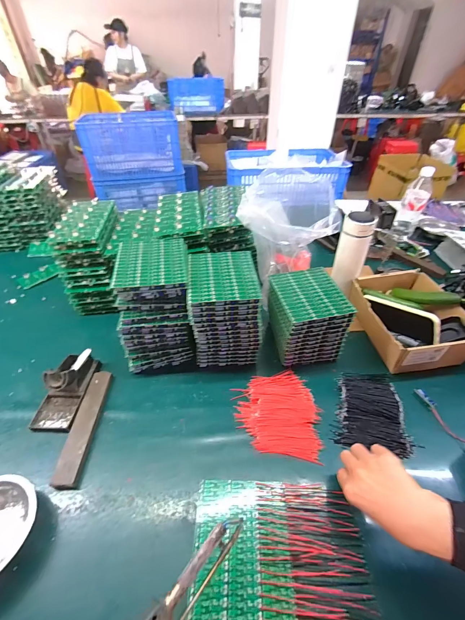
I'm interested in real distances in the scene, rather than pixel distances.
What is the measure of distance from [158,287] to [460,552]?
1.611ft

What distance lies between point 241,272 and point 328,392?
28.7 cm

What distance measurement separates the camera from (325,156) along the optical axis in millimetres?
1504

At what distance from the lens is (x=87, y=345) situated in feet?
2.16

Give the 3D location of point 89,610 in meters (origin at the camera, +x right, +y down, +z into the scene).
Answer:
(-0.166, 0.348, 0.328)

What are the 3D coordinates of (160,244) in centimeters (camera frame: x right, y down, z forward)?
(-14.3, -13.0, 56.1)

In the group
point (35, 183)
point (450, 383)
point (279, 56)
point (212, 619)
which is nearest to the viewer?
point (212, 619)

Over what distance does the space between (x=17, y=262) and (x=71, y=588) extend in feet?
2.81

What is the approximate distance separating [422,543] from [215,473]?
0.887 ft

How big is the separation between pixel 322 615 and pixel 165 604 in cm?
19.3

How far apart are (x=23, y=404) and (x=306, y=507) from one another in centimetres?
52.0

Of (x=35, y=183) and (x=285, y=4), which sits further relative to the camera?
(x=285, y=4)

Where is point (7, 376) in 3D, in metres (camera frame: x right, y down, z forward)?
(-0.454, 0.135, 0.569)

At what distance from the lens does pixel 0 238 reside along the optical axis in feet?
2.96

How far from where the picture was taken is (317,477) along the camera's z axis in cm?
43.4

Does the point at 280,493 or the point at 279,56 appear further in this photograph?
the point at 279,56

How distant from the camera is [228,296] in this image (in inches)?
18.62

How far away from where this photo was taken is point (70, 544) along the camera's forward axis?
37.5 centimetres

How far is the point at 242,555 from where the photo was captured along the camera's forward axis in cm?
35.8

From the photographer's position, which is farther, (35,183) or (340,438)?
(35,183)

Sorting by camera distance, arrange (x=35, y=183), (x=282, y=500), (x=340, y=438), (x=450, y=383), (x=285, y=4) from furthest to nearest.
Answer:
(x=285, y=4) > (x=35, y=183) > (x=450, y=383) > (x=340, y=438) > (x=282, y=500)

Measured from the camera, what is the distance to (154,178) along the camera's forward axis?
5.753 feet

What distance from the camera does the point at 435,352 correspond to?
52.7cm
